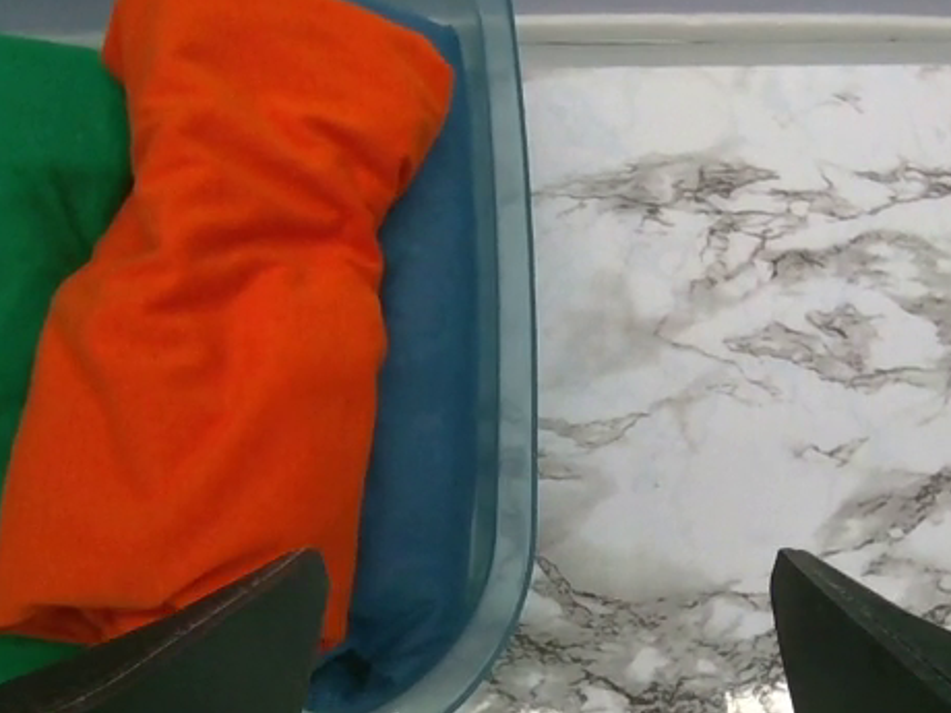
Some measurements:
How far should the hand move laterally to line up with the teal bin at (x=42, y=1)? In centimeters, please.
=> Left: 23 cm.
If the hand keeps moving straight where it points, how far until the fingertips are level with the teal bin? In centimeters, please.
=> 31 cm.
